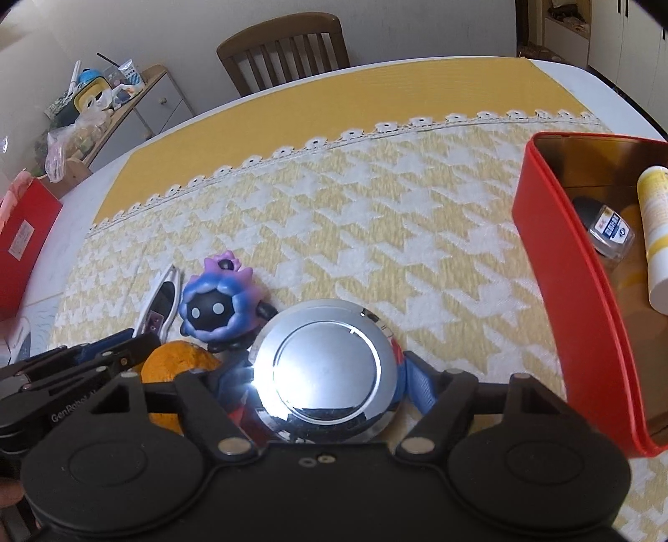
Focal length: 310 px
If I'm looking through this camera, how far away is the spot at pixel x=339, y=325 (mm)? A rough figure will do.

126mm

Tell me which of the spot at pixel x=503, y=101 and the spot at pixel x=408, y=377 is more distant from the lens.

the spot at pixel x=503, y=101

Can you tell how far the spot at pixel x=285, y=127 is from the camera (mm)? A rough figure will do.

311mm

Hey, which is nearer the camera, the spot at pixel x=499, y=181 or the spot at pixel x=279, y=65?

the spot at pixel x=499, y=181

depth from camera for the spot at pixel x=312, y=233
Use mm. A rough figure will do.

223mm

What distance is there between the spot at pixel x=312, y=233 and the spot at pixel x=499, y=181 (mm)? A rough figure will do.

149mm

